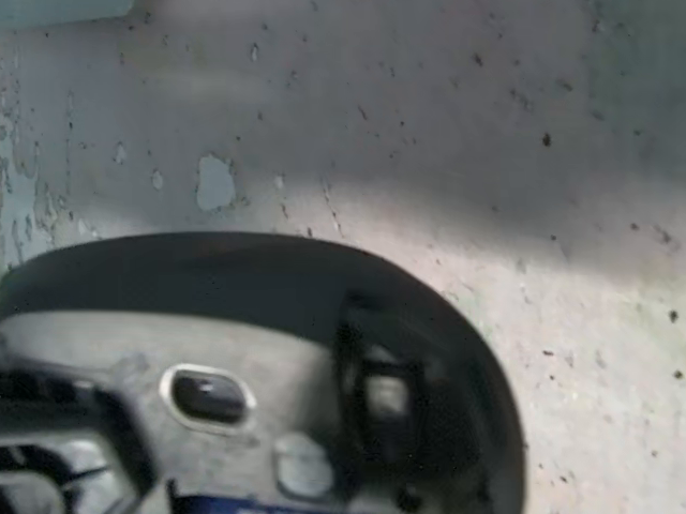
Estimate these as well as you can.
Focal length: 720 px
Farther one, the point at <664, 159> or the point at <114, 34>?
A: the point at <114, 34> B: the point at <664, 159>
A

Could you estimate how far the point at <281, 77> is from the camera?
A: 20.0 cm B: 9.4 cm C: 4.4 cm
A

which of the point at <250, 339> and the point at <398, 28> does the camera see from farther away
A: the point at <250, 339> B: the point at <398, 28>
B

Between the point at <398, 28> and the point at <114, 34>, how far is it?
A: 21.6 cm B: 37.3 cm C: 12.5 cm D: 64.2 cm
C

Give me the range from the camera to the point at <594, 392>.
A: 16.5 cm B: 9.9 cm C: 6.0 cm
A

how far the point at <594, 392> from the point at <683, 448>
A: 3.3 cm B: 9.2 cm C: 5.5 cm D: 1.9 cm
D

